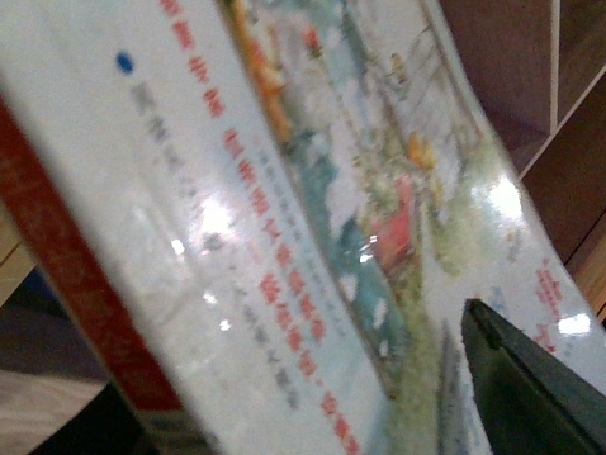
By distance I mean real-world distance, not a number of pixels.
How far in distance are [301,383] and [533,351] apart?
39 millimetres

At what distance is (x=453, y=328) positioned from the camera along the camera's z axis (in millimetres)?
113

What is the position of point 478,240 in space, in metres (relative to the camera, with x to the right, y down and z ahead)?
(0.047, 0.003, 0.135)

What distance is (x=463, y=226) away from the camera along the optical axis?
132 mm

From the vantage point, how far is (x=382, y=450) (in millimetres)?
83

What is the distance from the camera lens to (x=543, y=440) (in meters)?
0.075

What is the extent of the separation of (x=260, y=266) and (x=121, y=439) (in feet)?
0.090

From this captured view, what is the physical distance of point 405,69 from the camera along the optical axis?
13.0 centimetres

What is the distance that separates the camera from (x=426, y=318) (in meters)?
0.106

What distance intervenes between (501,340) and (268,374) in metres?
0.041

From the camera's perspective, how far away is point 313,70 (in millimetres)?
94

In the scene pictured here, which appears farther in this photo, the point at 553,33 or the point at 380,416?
the point at 553,33

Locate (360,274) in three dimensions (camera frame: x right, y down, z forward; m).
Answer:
(0.010, 0.008, 0.091)

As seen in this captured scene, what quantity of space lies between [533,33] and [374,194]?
59.3cm

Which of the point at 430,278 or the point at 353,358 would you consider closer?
the point at 353,358

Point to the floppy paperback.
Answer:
[270, 175]

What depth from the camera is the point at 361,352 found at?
0.279 ft

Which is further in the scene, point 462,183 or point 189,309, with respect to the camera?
point 462,183
